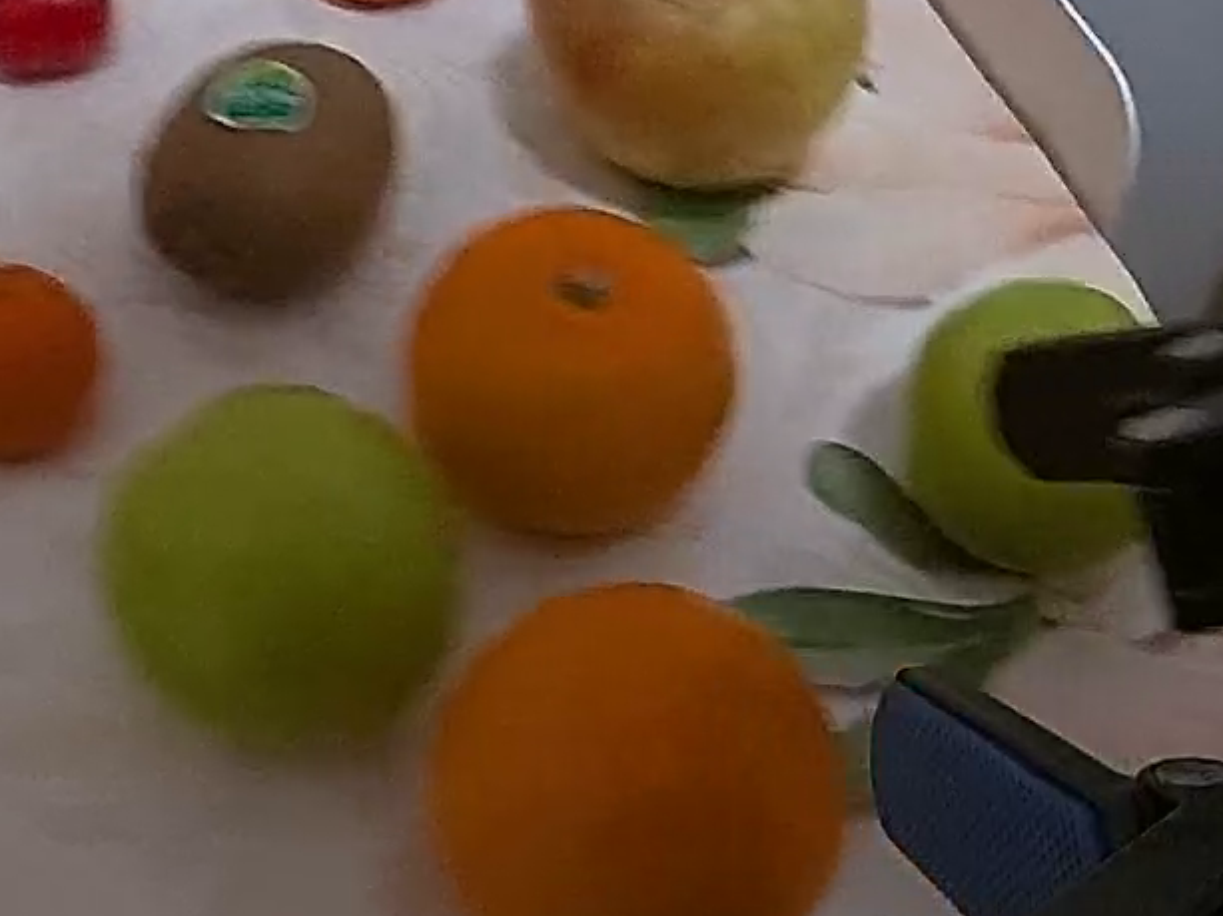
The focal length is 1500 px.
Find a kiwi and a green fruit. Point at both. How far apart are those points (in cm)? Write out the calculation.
Kiwi: at (266, 170), depth ~ 28.2 cm
Green fruit: at (276, 539), depth ~ 21.3 cm
Offset across the image ~ 6.1 cm
Depth offset = 28.2 - 21.3 = 6.9 cm
Total distance = sqrt(offset across the image**2 + depth offset**2) = sqrt(6.1**2 + 6.9**2) = 9.2 cm
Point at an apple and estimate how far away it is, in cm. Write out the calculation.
Location: (697, 8)
Edges: (531, 22), (866, 22)
Size in the image = 866 - 531 = 335 px
Physical size ~ 7.0 cm
Distance = focal length * physical size / size in the image = 1500 * 7.0 / 335 = 31.3 cm
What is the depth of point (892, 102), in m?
0.347
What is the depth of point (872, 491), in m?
0.273
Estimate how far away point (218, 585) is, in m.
0.211
